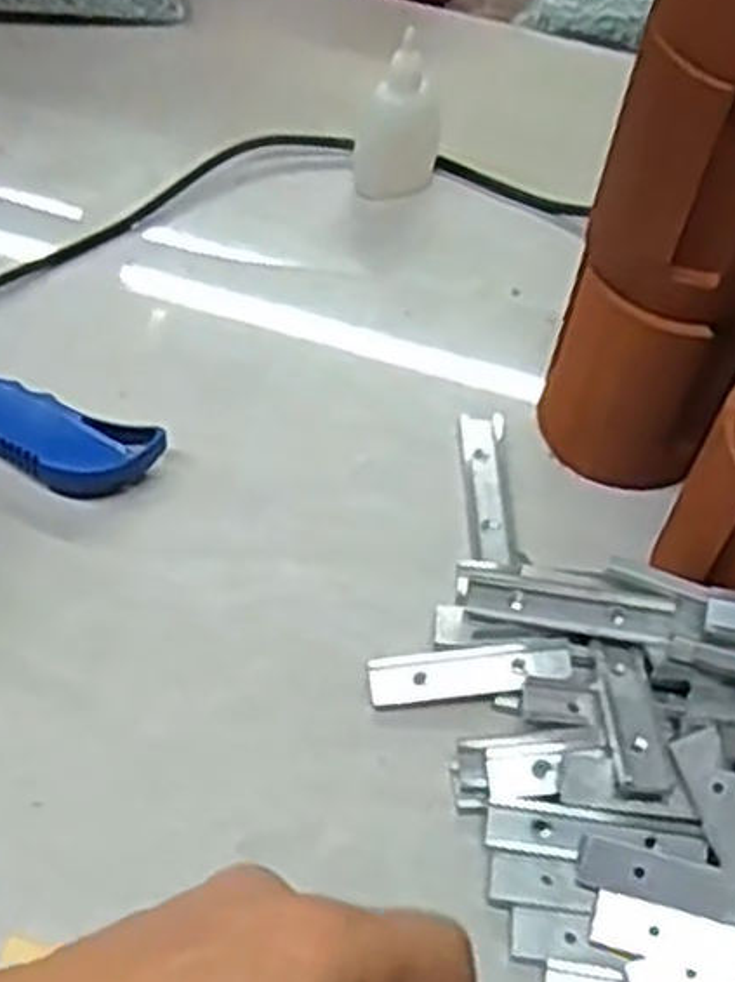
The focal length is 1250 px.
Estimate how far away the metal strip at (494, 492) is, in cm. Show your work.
Endpoints: (482, 415), (497, 569)
Physical size ~ 6.8 cm
Apparent size = sqrt((497 - 482)**2 + (569 - 415)**2) = 155 px
Distance = focal length * physical size / apparent size = 1250 * 6.8 / 155 = 54.8 cm
